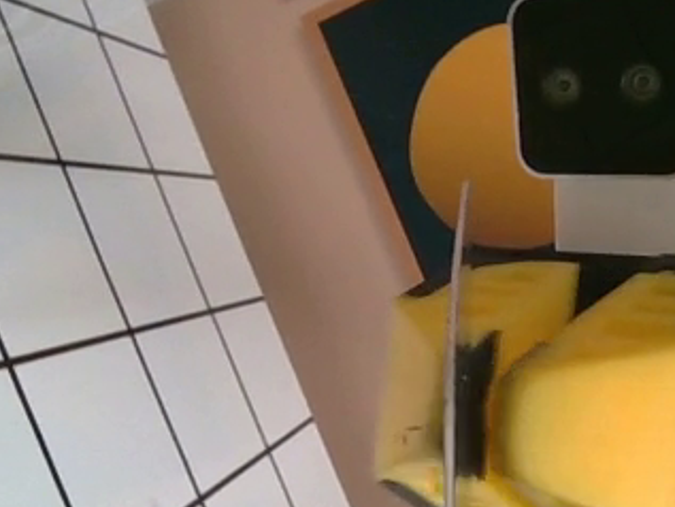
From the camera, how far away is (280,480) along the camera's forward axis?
1.852 ft

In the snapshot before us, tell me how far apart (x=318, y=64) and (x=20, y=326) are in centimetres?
38.7

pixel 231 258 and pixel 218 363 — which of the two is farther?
pixel 231 258

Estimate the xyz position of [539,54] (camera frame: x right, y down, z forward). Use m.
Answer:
(0.046, -0.045, 0.188)

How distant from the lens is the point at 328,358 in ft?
2.32

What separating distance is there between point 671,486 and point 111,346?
38.2 cm

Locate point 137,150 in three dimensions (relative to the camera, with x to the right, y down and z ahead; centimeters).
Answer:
(-12.9, -6.7, 57.5)

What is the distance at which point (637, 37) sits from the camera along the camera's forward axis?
176mm

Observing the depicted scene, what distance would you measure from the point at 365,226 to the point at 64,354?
1.080 ft

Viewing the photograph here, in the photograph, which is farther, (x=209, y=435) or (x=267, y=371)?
(x=267, y=371)

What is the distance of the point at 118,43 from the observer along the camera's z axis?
613mm

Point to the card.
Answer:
(452, 403)

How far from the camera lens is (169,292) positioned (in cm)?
53.5

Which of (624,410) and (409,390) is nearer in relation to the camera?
(624,410)

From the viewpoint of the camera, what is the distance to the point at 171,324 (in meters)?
0.52

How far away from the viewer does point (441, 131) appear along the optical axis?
687mm

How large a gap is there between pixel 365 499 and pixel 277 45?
1.252ft

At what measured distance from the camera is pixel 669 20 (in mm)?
172
